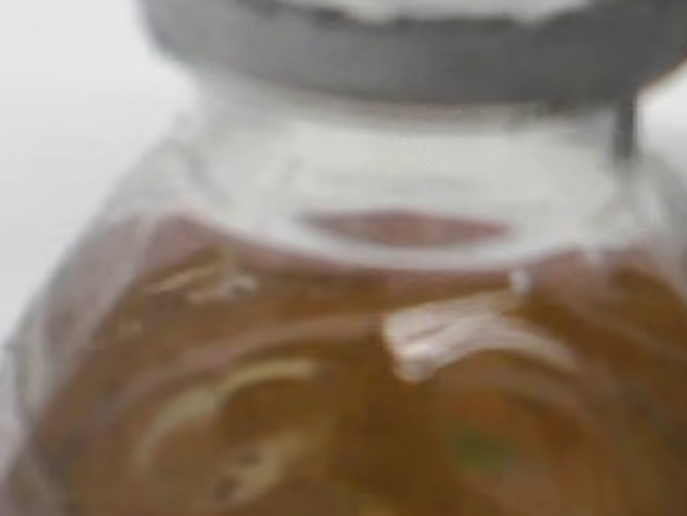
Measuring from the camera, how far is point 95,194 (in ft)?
1.270

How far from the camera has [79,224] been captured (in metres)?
0.372

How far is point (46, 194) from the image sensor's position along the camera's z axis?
15.29 inches

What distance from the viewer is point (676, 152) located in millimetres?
410

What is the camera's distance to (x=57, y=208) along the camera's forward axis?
0.381 m

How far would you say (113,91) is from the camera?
447mm
